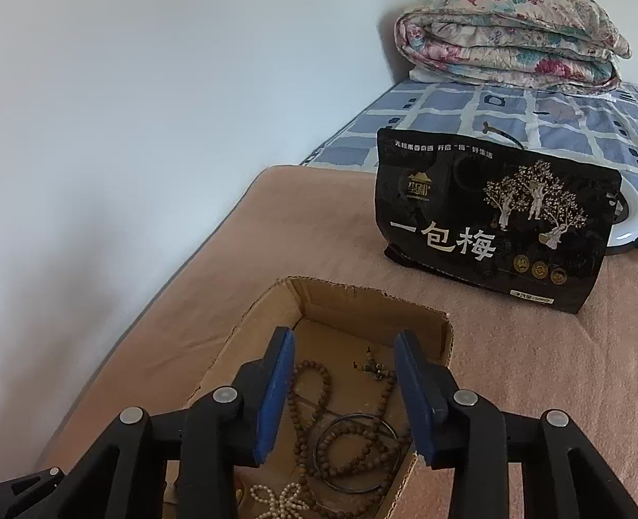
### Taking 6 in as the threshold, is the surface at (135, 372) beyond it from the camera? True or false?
True.

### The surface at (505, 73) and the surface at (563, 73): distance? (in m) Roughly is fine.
0.19 m.

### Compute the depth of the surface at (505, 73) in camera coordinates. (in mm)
716 mm.

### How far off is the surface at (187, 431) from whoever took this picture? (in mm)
65 mm.

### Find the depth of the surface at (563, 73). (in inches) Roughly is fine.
24 in.

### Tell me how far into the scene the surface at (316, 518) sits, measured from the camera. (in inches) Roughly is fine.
7 in.

